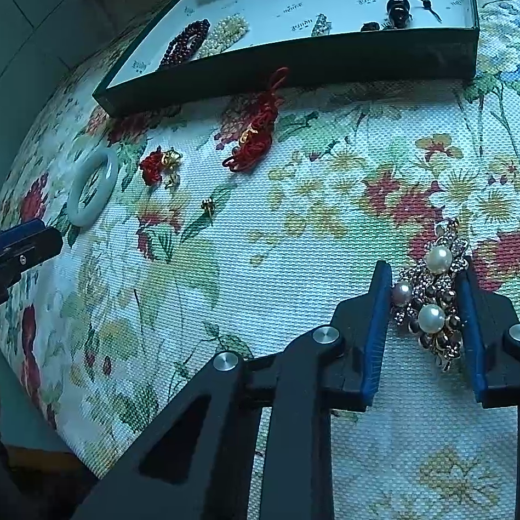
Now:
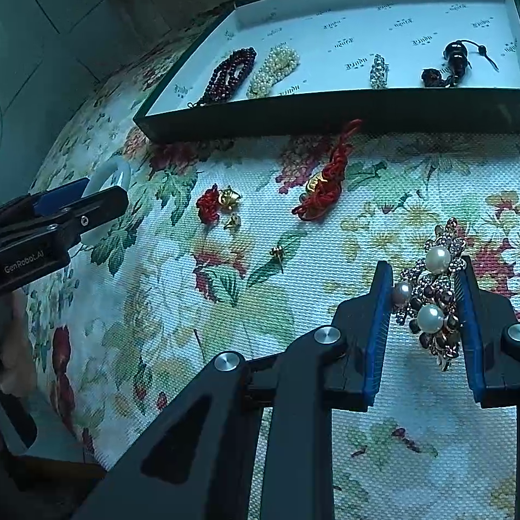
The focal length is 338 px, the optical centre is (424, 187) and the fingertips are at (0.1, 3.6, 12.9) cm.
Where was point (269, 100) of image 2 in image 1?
[212, 59]
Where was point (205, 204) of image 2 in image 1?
[149, 165]
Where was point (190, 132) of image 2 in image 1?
[144, 102]
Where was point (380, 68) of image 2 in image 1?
[321, 25]
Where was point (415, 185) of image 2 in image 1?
[344, 132]
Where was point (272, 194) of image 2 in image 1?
[209, 151]
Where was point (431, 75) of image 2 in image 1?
[369, 27]
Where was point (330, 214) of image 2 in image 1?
[259, 165]
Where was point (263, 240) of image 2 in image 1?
[197, 196]
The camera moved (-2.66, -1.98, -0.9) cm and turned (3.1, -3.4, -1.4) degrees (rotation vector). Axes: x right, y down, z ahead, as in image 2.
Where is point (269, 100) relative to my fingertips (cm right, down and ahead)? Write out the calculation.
Same point in image 1: (212, 59)
Lens distortion: too large to triangulate
Estimated depth: about 19.2 cm
Right of the camera: about -9.8 cm
Down from the camera: about -5.5 cm
Offset = (right, down, depth) - fingertips = (-9.8, -5.5, 19.2) - (0.1, 3.6, 12.9) = (-9.9, -9.1, 6.3) cm
Would closing now pinch that exact spot? no
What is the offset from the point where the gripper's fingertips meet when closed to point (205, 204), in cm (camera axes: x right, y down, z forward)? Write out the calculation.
Same point in image 1: (149, 165)
Lens distortion: too large to triangulate
Estimated depth: about 17.9 cm
Right of the camera: about -13.7 cm
Down from the camera: about 1.1 cm
Offset = (right, down, depth) - fingertips = (-13.7, 1.1, 17.9) - (0.1, 3.6, 12.9) = (-13.8, -2.5, 5.0) cm
Would closing now pinch that exact spot? no
